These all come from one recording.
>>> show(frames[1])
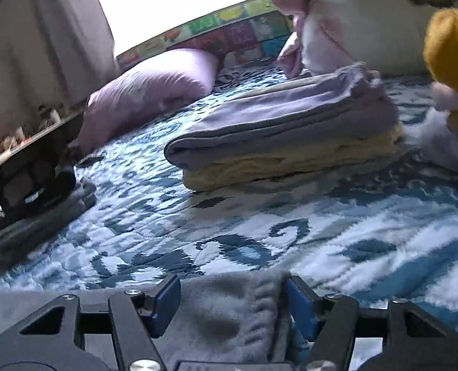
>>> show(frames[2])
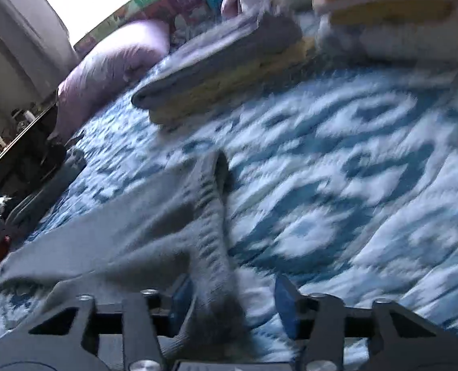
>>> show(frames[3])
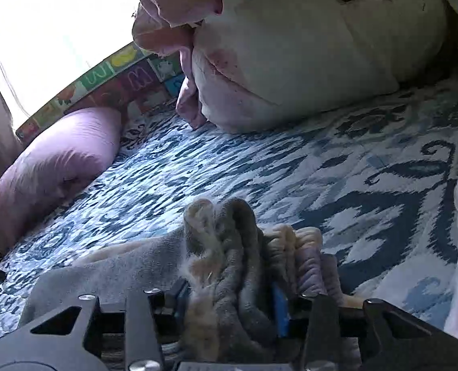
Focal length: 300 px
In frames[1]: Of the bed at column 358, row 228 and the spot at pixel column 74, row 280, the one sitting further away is the spot at pixel column 74, row 280.
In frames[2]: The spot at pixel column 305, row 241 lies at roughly 17.1 cm from the camera.
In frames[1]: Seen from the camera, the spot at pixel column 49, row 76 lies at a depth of 172.4 cm.
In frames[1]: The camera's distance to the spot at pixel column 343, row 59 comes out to 67.8 cm.
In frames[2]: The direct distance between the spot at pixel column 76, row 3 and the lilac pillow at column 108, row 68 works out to 81.1 cm.
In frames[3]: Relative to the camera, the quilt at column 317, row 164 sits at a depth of 35.1 cm.
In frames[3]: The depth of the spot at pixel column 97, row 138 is 105.5 cm.
